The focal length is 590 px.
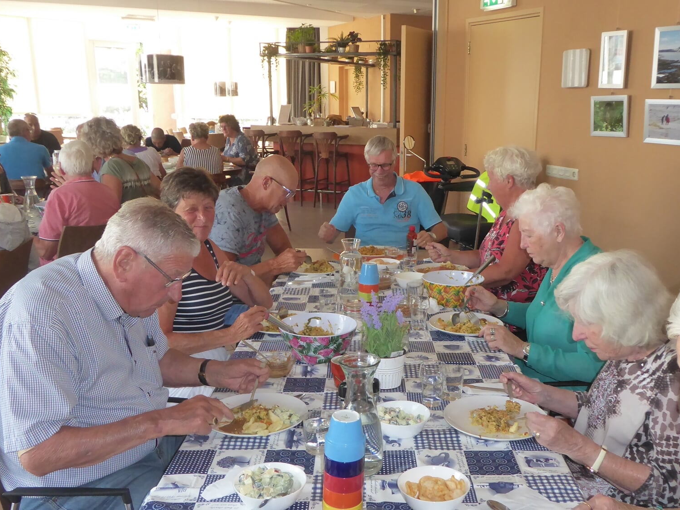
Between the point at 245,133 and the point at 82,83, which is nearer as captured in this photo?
the point at 245,133

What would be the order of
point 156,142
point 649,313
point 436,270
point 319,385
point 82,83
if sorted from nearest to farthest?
1. point 649,313
2. point 319,385
3. point 436,270
4. point 156,142
5. point 82,83

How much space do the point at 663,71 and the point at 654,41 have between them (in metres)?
0.24

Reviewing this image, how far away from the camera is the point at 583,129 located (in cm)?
496

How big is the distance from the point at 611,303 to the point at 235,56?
610 inches

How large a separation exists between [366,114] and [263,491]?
13.0m

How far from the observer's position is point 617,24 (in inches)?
177

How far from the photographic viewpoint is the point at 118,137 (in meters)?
5.13

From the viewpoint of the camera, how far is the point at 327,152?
9.42 meters

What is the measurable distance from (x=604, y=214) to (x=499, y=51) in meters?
2.16

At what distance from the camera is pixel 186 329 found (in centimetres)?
250

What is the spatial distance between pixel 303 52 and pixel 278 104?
582 centimetres

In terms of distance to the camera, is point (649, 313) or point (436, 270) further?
point (436, 270)

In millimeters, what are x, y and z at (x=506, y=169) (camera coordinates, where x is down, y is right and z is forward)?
(-493, 958, 3351)

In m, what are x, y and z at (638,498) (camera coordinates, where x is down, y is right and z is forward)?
(0.63, 0.77, 1.48)

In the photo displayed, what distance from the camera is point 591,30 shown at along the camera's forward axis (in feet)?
15.7

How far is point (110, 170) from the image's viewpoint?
16.5 feet

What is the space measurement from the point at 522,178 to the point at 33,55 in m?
13.8

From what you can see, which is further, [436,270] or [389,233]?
[389,233]

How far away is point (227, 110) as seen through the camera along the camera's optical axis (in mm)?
16055

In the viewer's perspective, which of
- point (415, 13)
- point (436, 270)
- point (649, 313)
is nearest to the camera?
point (649, 313)

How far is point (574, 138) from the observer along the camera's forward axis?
5.06m

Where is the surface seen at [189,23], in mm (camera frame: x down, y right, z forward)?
(-5649, -3638, 14710)
